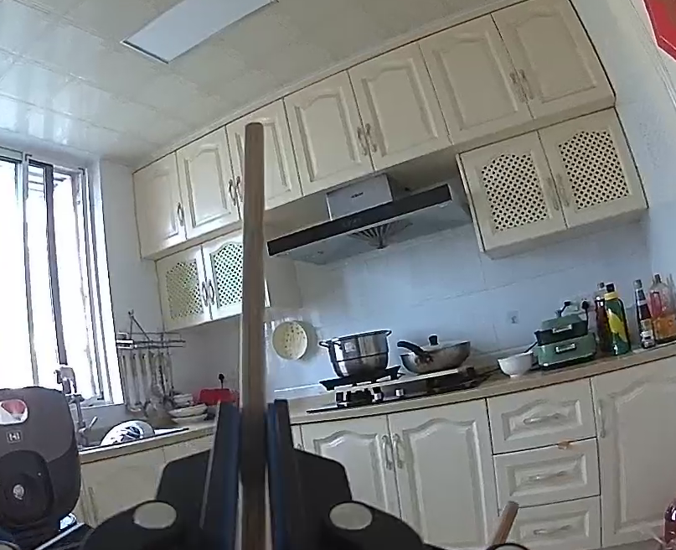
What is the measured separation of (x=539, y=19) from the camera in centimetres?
204.3

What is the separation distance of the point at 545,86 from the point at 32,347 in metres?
2.76

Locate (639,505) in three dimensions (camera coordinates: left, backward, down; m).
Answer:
(-1.273, -1.713, 0.906)

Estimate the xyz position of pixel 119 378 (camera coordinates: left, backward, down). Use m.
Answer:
(1.163, -2.581, 0.561)

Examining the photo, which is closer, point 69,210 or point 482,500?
point 482,500

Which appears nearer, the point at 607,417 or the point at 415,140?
the point at 607,417

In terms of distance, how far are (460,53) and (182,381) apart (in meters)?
2.37

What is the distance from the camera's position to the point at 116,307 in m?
2.73

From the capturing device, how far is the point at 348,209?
2.52 meters

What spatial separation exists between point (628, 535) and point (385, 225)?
177.9cm

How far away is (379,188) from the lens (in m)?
2.45

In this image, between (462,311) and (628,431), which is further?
(462,311)

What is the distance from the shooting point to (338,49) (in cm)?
234.7

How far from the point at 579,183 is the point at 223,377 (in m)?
2.22

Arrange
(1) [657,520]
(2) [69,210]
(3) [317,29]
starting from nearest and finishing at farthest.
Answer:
(1) [657,520] < (3) [317,29] < (2) [69,210]

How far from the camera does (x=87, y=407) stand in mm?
2409

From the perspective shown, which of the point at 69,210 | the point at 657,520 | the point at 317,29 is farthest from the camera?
the point at 69,210

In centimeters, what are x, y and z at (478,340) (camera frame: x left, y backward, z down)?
(-70.0, -249.0, 31.7)

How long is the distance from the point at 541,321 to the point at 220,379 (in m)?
1.85

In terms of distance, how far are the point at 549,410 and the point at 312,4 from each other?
6.261 ft

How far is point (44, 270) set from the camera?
2.48m

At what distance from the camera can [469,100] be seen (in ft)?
7.24

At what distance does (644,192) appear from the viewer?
77.57 inches
